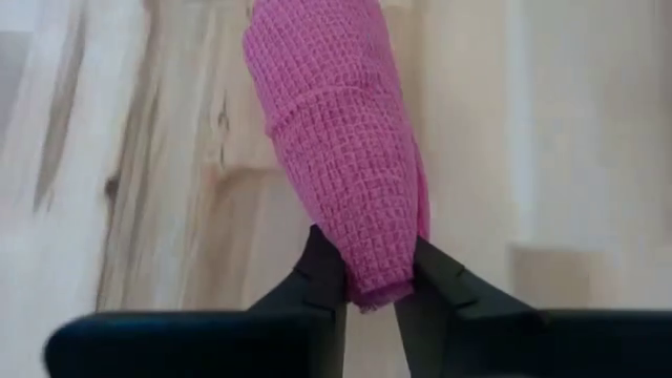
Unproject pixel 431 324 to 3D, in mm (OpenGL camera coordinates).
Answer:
(20, -28, -69)

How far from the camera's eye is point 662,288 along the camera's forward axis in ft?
0.446

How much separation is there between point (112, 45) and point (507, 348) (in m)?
0.189

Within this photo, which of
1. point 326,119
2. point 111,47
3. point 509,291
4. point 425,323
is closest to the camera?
point 425,323

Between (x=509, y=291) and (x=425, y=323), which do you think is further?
(x=509, y=291)

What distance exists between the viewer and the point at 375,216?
85 millimetres

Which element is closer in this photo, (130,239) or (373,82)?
(373,82)

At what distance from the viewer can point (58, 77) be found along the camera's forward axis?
0.153 meters

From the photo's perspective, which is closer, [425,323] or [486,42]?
[425,323]

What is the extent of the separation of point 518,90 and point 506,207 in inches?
2.12

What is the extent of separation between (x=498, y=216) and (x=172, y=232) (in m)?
0.135

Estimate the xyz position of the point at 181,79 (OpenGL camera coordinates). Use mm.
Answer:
(-69, 48, -153)

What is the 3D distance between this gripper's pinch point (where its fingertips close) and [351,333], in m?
0.045

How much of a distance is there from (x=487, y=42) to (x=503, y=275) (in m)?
0.105

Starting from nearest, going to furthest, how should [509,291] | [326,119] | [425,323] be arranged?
[425,323] → [326,119] → [509,291]

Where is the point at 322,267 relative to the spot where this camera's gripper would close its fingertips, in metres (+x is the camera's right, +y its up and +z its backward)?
(-0.013, 0.001, 0.034)

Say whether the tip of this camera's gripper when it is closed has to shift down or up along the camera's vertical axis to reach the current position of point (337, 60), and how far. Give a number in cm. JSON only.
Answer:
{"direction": "up", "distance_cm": 5.4}

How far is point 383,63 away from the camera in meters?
0.106

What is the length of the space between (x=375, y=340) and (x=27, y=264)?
14.3cm

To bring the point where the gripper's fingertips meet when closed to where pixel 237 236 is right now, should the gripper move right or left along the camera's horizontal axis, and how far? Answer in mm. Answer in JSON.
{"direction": "left", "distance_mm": 50}

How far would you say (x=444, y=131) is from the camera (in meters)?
0.148

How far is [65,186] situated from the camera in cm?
14.3

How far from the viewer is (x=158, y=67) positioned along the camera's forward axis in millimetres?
154

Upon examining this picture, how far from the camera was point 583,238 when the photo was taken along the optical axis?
14.0cm

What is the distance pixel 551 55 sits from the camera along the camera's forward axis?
156 millimetres

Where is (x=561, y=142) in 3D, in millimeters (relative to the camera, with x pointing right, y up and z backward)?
(99, 19, -148)

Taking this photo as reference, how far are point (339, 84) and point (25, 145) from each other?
0.146 m
